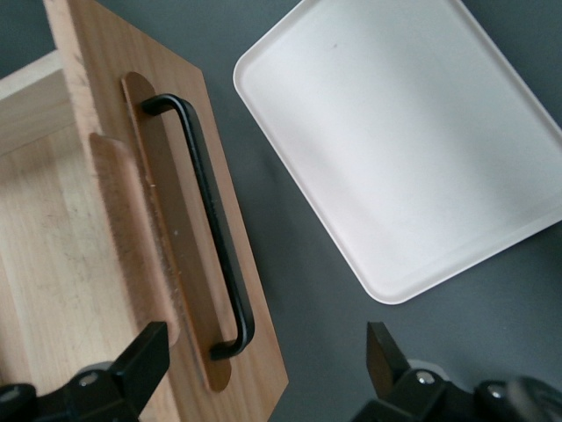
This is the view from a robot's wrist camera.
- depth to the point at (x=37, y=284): 33.2 centimetres
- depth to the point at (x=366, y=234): 42.9 centimetres
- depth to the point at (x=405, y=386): 9.2 centimetres
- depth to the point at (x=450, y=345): 40.9 centimetres
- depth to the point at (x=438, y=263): 40.4 centimetres
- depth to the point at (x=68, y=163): 30.7 centimetres
